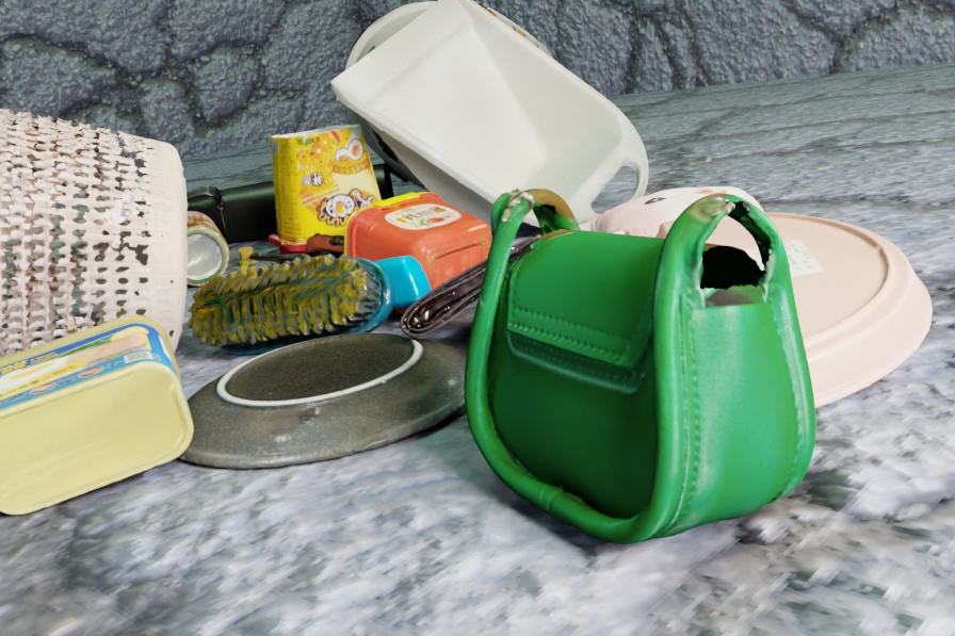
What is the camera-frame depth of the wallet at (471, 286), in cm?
59.4
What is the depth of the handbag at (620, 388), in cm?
36.2
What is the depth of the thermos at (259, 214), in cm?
111.8
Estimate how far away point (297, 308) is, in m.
0.62
